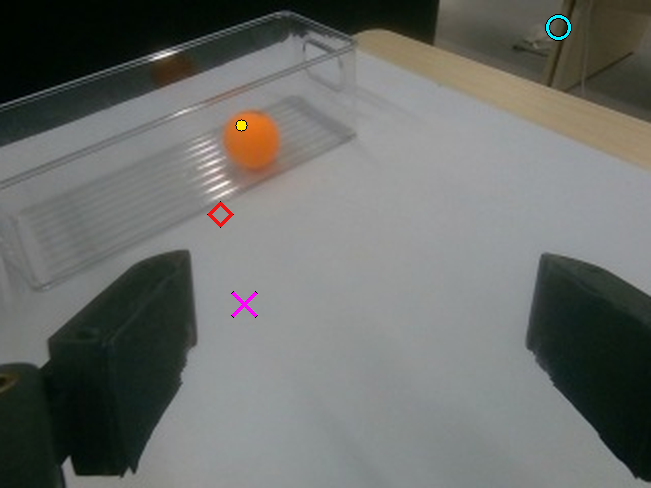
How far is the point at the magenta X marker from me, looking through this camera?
0.246 m
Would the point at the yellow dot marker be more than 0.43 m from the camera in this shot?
no
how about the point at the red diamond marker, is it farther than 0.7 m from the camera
no
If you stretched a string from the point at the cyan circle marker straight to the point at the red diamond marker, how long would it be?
1.616 m
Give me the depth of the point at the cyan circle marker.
1.478 m
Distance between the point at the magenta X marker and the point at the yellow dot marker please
0.115 m
